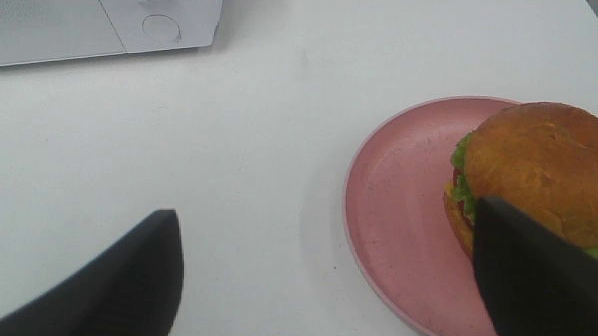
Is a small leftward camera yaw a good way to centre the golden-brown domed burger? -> no
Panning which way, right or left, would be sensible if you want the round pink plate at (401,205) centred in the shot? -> right
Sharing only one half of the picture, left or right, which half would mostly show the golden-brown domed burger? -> right
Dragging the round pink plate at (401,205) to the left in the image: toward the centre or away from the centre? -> toward the centre
